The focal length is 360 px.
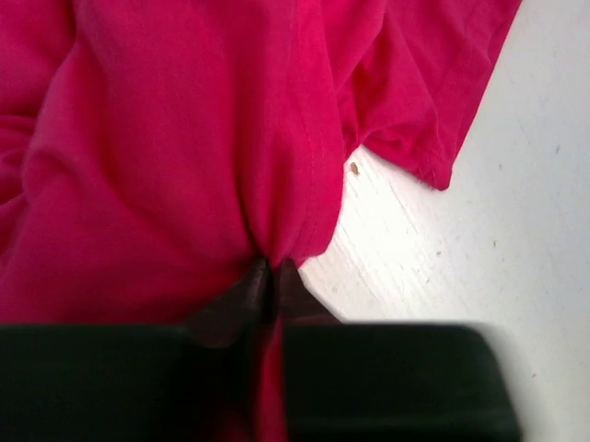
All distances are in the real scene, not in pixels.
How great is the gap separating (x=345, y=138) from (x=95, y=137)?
108 mm

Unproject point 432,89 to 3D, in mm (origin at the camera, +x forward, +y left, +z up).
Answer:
(195, -79, 73)

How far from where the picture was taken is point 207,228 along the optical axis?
0.131 meters

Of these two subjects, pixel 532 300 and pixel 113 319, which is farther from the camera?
pixel 532 300

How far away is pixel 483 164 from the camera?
217 mm

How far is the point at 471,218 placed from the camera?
21.4 centimetres

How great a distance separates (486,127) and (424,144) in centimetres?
5.8

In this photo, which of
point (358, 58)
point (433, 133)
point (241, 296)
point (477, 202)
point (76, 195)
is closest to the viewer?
point (241, 296)

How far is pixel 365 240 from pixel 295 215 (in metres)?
0.066

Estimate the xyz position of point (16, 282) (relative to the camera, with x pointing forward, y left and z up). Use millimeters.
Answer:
(119, 90, -19)

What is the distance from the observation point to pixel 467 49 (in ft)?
0.653

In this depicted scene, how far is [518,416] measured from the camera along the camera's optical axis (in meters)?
0.030

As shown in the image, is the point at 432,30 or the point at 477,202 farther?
the point at 477,202

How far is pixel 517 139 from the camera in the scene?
226mm

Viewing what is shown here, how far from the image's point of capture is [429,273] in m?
0.204

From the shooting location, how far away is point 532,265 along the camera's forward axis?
232 millimetres

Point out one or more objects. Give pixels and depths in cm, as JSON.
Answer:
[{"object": "t-shirt", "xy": [166, 166], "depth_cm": 12.6}]

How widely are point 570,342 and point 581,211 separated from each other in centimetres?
9.0
